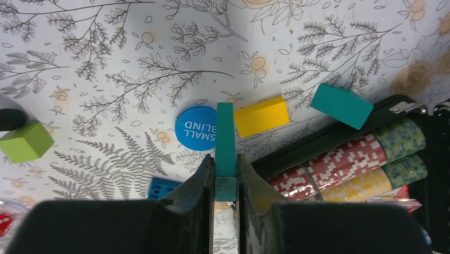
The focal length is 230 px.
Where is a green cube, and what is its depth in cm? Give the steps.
Position in the image: (25, 143)
Endpoints: (20, 128), (32, 159)
Size in pixels = sqrt((32 - 20)**2 + (159 - 128)**2) = 33 px
Physical size ~ 3.0 cm
Distance = focal length * physical size / size in pixels = 230 * 3.0 / 33 = 20.9 cm
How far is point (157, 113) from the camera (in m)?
0.219
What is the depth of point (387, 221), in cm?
3.1
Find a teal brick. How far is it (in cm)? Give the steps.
Position in the image: (336, 100)
Endpoints: (316, 91), (367, 117)
Size in pixels = sqrt((367 - 316)**2 + (117 - 91)**2) = 57 px
Physical size ~ 5.0 cm
Distance = focal length * physical size / size in pixels = 230 * 5.0 / 57 = 20.2 cm
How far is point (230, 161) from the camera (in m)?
0.136
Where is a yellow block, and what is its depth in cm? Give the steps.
Position in the image: (260, 117)
Endpoints: (257, 104), (265, 130)
Size in pixels = sqrt((265 - 257)**2 + (130 - 104)**2) = 27 px
Physical size ~ 2.7 cm
Distance = focal length * physical size / size in pixels = 230 * 2.7 / 27 = 23.0 cm
